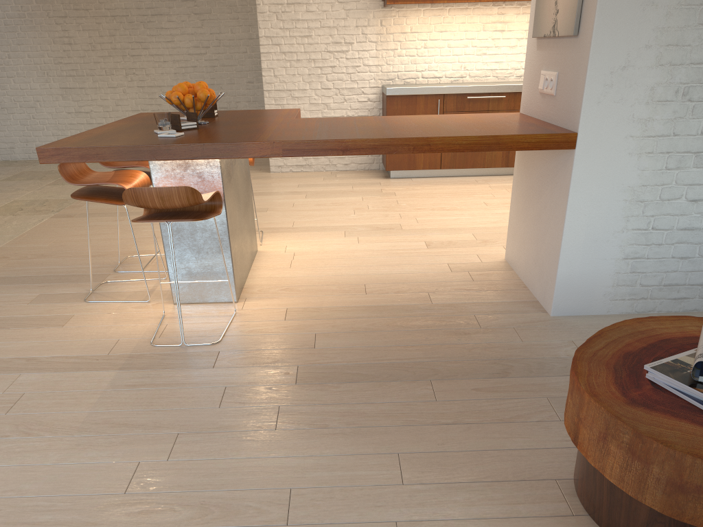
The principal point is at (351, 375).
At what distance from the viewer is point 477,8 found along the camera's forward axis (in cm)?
635

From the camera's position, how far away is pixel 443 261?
406 centimetres

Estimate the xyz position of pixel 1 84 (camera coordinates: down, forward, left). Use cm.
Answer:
(-387, 798, 467)

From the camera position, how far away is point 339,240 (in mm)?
4557

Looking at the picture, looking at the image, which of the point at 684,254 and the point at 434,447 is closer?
the point at 434,447

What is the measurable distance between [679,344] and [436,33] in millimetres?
5819

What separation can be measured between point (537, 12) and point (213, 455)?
286 cm

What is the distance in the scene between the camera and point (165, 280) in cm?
385

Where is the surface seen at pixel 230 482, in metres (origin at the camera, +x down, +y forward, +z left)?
(0.36, 2.04, 0.41)

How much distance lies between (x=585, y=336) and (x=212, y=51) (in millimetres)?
7009

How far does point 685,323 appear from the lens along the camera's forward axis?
2.01 m

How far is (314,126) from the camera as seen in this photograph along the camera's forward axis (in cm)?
323

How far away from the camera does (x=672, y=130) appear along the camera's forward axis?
277 centimetres

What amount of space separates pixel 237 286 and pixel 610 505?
2418 mm

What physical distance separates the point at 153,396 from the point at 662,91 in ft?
8.62

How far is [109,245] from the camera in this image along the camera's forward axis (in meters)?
4.58

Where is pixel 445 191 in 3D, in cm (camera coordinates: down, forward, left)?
(-183, 598, -94)

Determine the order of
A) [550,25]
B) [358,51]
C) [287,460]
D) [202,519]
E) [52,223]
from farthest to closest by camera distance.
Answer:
1. [358,51]
2. [52,223]
3. [550,25]
4. [287,460]
5. [202,519]

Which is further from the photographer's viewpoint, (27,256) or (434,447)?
(27,256)

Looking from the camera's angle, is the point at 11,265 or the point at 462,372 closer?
the point at 462,372

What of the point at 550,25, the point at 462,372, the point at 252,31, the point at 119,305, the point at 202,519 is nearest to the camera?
the point at 202,519

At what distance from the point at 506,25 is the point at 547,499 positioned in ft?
20.4

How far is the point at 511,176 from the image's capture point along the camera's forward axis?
21.6ft
